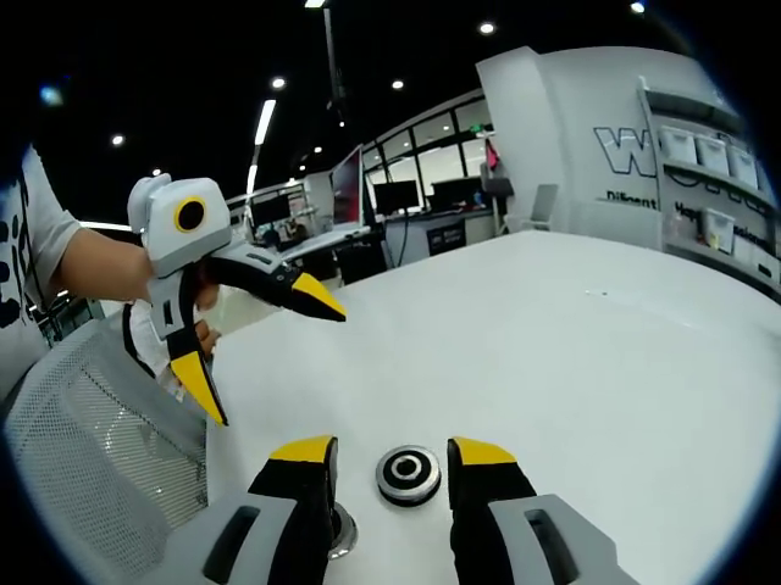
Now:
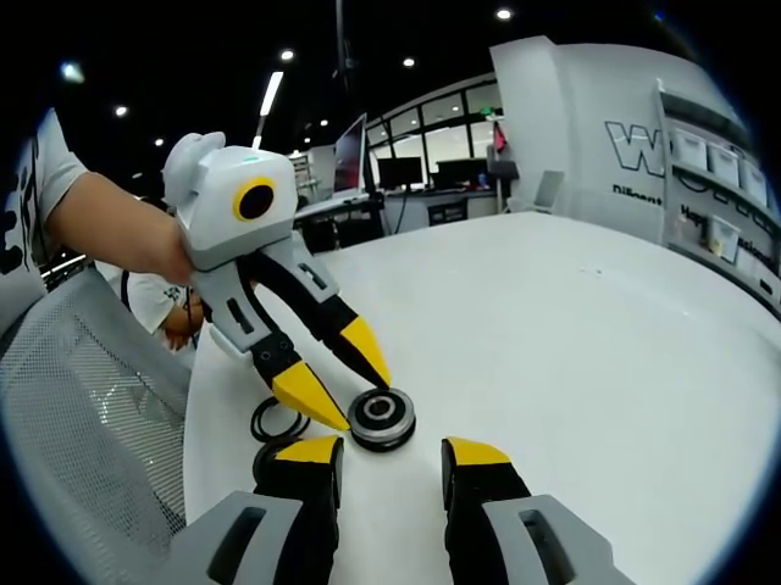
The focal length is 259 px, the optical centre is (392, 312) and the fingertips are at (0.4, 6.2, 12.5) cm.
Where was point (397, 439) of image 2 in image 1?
[424, 495]
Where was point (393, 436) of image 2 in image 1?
[420, 494]
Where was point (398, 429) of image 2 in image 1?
[425, 487]
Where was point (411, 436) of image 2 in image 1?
[437, 489]
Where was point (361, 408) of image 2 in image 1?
[389, 468]
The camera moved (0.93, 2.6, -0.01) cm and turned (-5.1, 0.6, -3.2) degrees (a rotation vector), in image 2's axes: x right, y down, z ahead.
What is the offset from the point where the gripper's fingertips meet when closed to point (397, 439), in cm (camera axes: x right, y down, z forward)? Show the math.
Match in image 1: (424, 495)
Lens distortion: too large to triangulate
Depth by eye ≈ 13.9 cm
Right of the camera ≈ 0.3 cm
Down from the camera ≈ 7.4 cm
From the fingertips = (right, down, depth) − fingertips = (0.3, 7.4, 13.9) − (0.4, 6.2, 12.5) = (-0.1, 1.2, 1.4) cm
If I closed now, would that point be between the fingertips? maybe
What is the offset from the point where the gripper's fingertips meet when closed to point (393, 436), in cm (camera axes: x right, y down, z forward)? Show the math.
Match in image 1: (420, 494)
Lens distortion: too large to triangulate
Depth by eye ≈ 13.7 cm
Right of the camera ≈ 0.1 cm
Down from the camera ≈ 7.1 cm
From the fingertips = (right, down, depth) − fingertips = (0.1, 7.1, 13.7) − (0.4, 6.2, 12.5) = (-0.3, 0.9, 1.2) cm
If I closed now, would that point be between the fingertips? maybe
